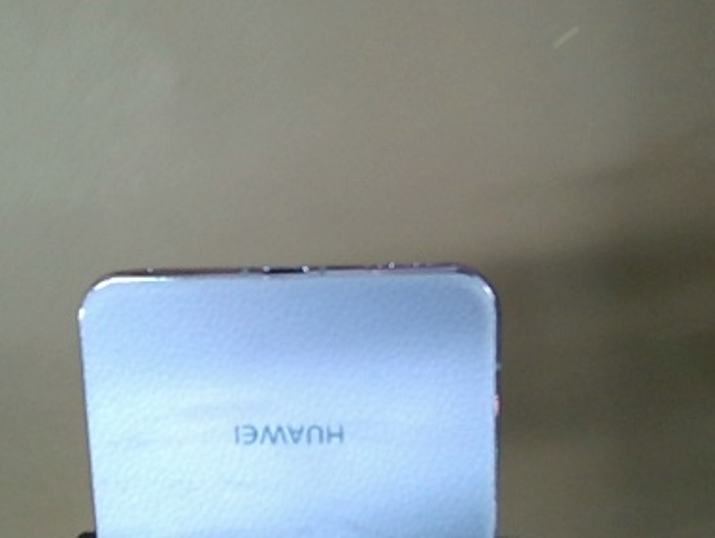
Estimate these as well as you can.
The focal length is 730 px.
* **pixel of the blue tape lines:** No blue tape lines visible
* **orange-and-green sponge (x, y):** Not in view
